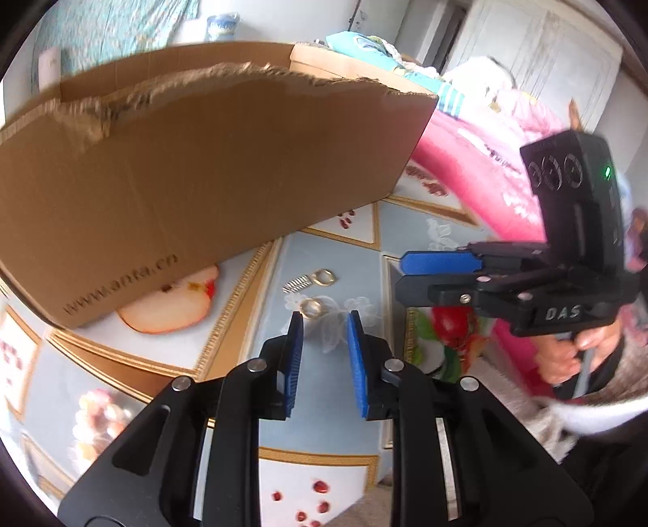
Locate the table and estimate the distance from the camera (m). <324, 405>, 0.109 metres
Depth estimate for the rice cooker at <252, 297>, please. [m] Not found.
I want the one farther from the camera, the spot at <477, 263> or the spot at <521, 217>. The spot at <521, 217>.
